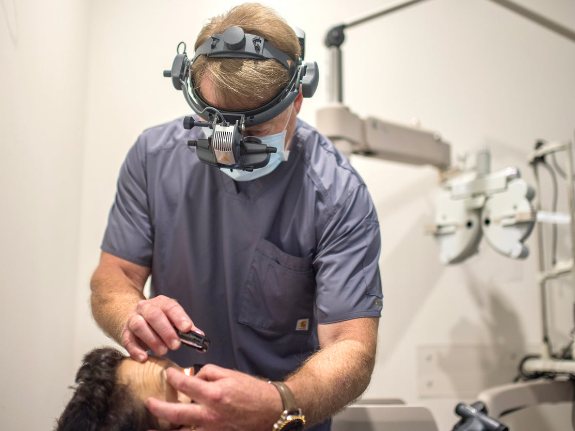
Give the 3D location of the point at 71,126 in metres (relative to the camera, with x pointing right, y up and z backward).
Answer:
(-0.88, 0.36, -2.12)

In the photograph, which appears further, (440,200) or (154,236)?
(440,200)

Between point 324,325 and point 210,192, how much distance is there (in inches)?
16.1

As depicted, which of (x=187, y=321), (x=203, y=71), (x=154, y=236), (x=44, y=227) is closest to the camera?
(x=187, y=321)

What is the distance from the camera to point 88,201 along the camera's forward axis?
7.61ft

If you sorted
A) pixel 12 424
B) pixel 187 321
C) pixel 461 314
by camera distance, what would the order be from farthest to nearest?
1. pixel 461 314
2. pixel 12 424
3. pixel 187 321

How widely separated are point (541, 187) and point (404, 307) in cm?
94

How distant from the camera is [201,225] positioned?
1.26 metres

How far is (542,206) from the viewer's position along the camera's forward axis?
2.70 m

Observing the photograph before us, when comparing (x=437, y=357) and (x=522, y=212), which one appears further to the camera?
(x=437, y=357)

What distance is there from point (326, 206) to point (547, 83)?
6.99 ft

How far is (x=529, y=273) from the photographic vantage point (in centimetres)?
269

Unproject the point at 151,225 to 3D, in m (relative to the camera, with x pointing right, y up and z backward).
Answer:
(-0.33, -0.02, -1.28)

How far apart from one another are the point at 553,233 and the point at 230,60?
225 cm

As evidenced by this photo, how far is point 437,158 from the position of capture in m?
2.37

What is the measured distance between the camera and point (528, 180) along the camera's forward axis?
274 cm

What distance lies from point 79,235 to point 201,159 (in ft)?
4.77

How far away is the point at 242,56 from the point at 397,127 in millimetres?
1301

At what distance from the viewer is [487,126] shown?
2.73 metres

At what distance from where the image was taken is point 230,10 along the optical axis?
3.77 ft

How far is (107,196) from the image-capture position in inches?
91.5

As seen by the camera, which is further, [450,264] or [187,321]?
[450,264]

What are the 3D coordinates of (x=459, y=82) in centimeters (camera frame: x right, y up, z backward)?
(88, 68, -272)
